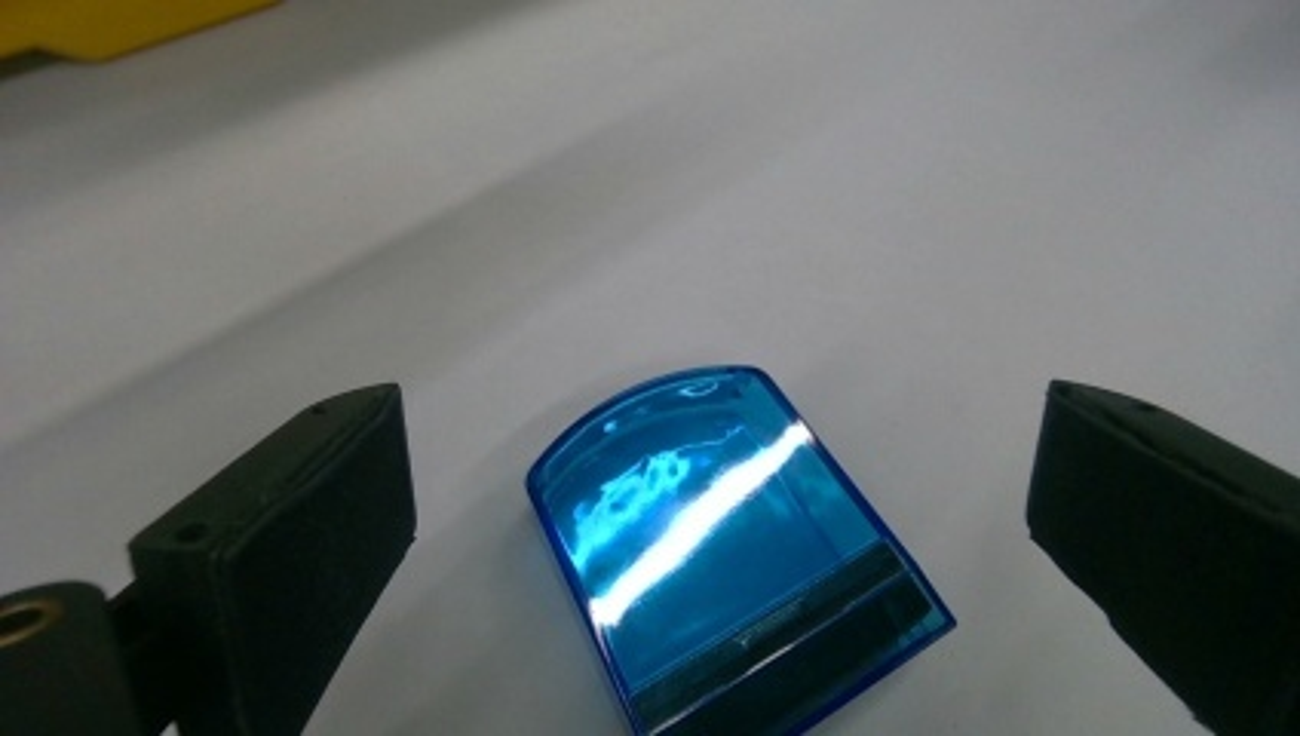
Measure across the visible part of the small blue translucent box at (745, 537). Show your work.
Actual span ≈ 4.8 cm
Opposite edges: (596, 641), (841, 472)
Apparent span = √((841 − 596)² + (641 − 472)²) = 298 px
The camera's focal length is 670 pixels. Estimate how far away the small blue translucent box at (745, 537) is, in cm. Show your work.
Depth = focal length × actual span ÷ apparent span = 670 × 4.8 ÷ 298 = 10.8 cm
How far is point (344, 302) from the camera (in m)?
0.14
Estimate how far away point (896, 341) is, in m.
0.15
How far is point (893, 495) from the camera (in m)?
0.13
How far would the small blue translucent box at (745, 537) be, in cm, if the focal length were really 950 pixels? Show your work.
Depth = focal length × actual span ÷ apparent span = 950 × 4.8 ÷ 298 = 15.3 cm
